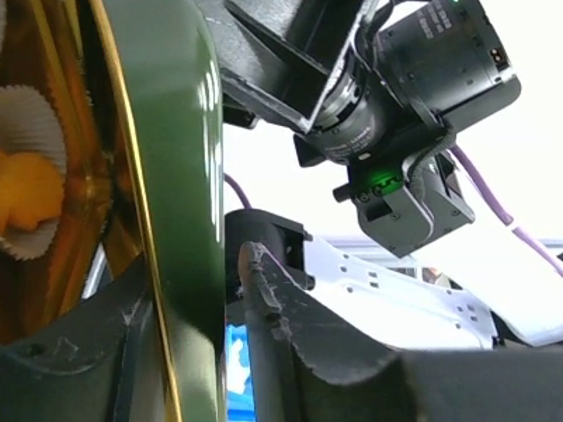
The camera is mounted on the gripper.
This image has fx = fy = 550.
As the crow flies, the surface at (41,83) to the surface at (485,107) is 226mm.
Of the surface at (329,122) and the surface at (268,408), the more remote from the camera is the surface at (329,122).
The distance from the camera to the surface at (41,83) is 247mm.
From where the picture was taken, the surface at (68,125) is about 264mm away.
